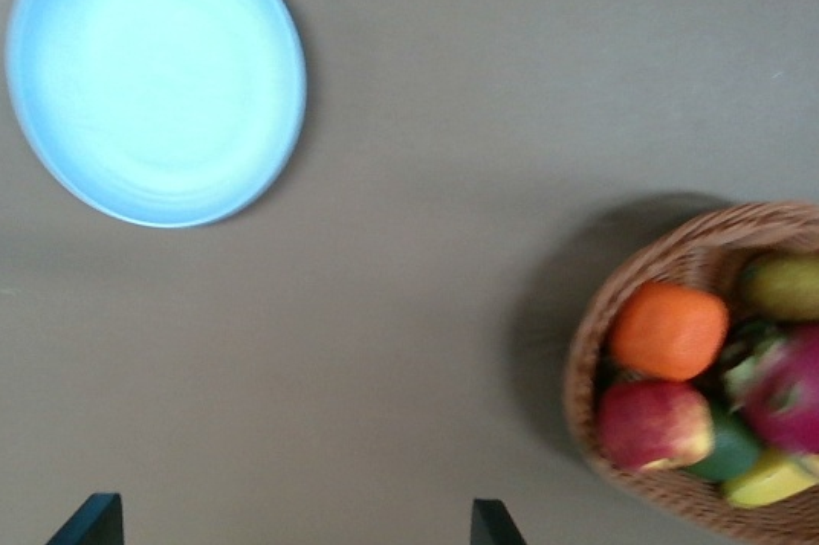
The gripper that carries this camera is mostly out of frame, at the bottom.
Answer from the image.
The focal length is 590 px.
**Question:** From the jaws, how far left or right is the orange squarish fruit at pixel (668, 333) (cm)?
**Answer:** right: 24cm

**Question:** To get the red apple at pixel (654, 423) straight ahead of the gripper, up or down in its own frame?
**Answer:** down

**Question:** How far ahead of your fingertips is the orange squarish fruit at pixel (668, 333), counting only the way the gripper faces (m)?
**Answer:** ~0.24m

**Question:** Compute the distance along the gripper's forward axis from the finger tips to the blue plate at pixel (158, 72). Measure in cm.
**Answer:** ~27cm

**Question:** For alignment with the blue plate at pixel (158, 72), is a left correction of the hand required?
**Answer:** yes

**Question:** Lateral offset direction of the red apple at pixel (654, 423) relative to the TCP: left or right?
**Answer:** right

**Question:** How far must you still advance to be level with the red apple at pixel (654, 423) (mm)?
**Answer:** ~235mm

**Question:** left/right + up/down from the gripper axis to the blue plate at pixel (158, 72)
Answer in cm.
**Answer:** left: 11cm, up: 21cm

